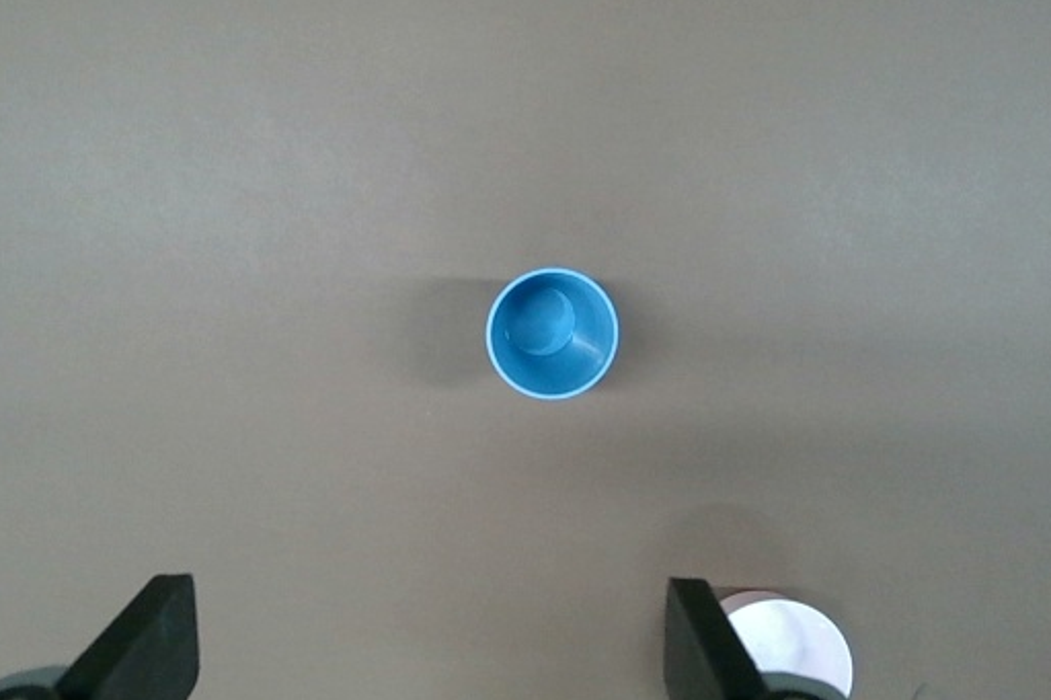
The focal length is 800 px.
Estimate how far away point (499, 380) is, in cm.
61.1
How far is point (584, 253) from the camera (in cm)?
60.4
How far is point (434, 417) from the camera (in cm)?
61.1
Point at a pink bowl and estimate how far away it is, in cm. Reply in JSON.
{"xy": [799, 645], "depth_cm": 61.3}
